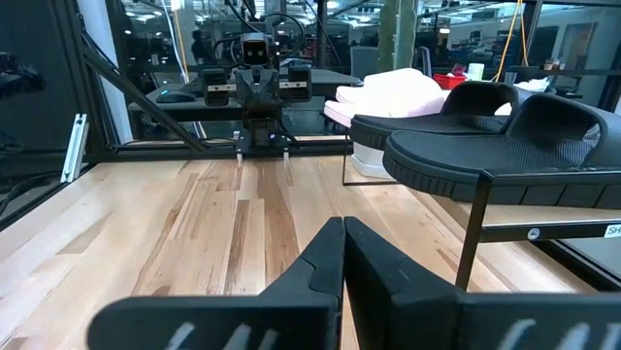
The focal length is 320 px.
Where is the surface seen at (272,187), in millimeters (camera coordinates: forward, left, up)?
(597, 84, -21)

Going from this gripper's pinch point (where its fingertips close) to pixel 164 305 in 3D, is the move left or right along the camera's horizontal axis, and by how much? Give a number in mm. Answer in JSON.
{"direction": "left", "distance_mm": 28}

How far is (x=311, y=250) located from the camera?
0.257 feet

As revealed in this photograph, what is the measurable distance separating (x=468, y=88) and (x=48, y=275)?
516 millimetres

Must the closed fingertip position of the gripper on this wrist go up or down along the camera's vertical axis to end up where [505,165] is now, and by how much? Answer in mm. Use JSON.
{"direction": "up", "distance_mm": 25}

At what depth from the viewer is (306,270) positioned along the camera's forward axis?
0.068 meters

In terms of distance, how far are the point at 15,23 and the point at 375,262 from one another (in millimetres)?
860

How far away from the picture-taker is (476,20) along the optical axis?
12.347ft

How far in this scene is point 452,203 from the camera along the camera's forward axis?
0.731 ft

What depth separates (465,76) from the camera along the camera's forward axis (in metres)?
2.484

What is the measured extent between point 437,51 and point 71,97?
3.990 m

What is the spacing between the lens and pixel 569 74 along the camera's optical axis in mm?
4320

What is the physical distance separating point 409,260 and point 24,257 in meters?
0.495

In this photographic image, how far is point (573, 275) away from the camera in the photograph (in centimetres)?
37.3

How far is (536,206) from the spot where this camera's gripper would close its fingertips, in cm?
16.8

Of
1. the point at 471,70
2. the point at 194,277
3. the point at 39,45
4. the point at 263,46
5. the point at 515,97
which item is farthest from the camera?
the point at 471,70

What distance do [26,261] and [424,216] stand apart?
21.20 inches

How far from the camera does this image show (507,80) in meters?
2.716

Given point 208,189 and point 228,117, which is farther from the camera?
point 228,117

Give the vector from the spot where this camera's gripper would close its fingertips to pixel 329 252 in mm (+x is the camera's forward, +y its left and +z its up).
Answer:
(-32, 7, 0)

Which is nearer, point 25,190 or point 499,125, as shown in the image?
point 499,125

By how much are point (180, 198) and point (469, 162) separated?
1.552ft

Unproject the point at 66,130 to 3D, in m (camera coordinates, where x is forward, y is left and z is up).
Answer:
(0.685, 0.552, 0.099)

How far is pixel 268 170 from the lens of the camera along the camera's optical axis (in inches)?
26.47

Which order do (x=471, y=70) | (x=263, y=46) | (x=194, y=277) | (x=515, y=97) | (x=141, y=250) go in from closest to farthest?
(x=515, y=97) → (x=194, y=277) → (x=141, y=250) → (x=263, y=46) → (x=471, y=70)

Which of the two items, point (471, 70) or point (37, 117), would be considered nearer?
point (37, 117)

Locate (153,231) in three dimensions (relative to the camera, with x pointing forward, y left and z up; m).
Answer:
(0.441, 0.230, -0.079)
